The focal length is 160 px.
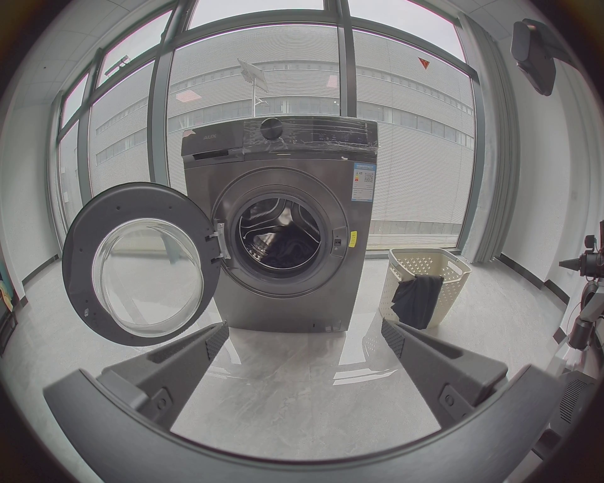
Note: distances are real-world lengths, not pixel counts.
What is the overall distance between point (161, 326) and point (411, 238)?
5.861 feet

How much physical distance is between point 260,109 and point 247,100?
0.133 m

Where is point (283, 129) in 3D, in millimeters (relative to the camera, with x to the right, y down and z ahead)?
(-49, -293, 377)

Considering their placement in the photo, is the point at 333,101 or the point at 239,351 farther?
the point at 333,101

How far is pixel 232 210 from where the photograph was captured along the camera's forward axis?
479mm

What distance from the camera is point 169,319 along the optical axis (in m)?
0.355

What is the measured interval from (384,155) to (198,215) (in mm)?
1280

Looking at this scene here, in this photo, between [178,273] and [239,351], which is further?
[239,351]

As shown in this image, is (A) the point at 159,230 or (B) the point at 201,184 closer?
(A) the point at 159,230

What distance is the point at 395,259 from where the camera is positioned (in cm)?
64.6

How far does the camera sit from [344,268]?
54.5 cm

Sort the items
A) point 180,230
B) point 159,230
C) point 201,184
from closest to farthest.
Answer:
point 159,230 < point 180,230 < point 201,184

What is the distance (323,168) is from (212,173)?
0.323 meters

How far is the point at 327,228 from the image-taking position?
49.8cm

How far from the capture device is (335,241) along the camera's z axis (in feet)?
1.683

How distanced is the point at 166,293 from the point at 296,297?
42.6cm

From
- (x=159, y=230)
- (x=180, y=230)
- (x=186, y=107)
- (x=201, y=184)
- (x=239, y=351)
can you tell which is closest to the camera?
(x=159, y=230)

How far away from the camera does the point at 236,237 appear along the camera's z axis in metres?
0.521

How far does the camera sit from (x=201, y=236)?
429mm

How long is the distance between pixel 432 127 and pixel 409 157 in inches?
15.18

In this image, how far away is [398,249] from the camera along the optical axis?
734mm

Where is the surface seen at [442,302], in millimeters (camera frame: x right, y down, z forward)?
(651, 288, 578)

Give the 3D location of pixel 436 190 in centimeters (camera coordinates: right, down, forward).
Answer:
(122.3, -46.2, 118.5)
